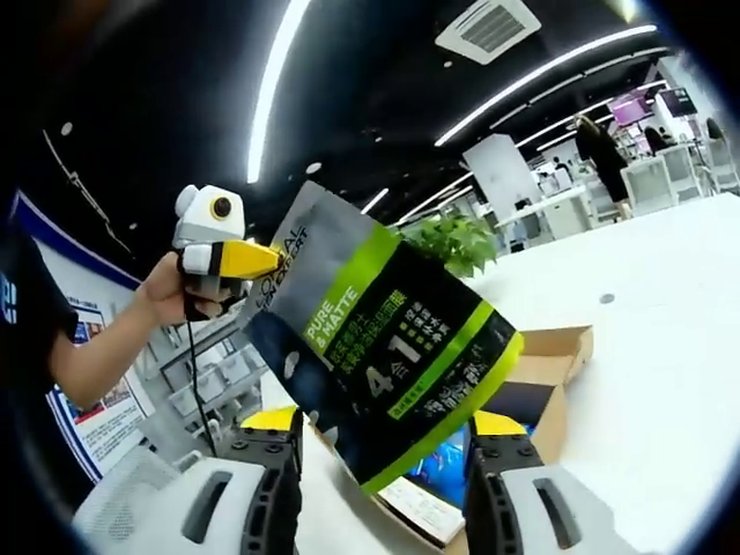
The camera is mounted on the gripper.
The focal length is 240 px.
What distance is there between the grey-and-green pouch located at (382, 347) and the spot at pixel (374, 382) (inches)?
0.6 inches
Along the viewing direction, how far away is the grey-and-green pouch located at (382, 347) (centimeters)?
10.5 centimeters
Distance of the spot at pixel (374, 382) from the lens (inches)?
4.1 inches
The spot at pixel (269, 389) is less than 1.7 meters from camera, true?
yes
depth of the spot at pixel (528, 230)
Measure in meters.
3.924 meters
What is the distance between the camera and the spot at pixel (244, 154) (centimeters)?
211.3 centimeters
